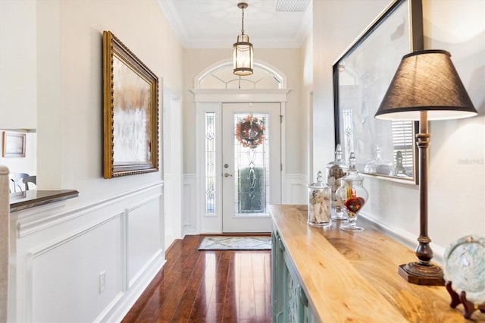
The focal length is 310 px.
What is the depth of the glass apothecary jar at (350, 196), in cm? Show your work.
Endpoints: (353, 152), (342, 230)
Actual size ≈ 36.8 cm
Apparent size = √((353 − 342)² + (230 − 152)²) = 79 px
Distance from the camera = focal length × actual size ÷ apparent size = 310 × 36.8 ÷ 79 = 144.4 cm
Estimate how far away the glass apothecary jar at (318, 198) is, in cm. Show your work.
Endpoints: (319, 170), (319, 226)
Actual size ≈ 27.5 cm
Apparent size = 226 − 170 = 56 px
Distance from the camera = focal length × actual size ÷ apparent size = 310 × 27.5 ÷ 56 = 152.2 cm
